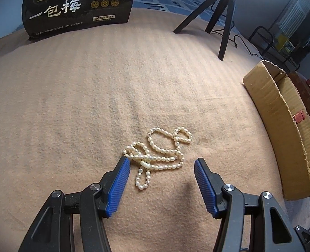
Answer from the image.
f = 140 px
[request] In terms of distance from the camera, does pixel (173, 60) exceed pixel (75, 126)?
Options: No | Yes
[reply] Yes
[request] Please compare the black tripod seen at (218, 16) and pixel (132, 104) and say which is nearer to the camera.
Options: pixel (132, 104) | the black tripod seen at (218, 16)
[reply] pixel (132, 104)
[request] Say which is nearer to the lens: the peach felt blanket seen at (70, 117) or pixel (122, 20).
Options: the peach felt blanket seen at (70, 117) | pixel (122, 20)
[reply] the peach felt blanket seen at (70, 117)
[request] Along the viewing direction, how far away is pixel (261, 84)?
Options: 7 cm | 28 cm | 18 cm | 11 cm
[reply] 18 cm
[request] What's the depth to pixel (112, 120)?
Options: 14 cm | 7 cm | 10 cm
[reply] 14 cm
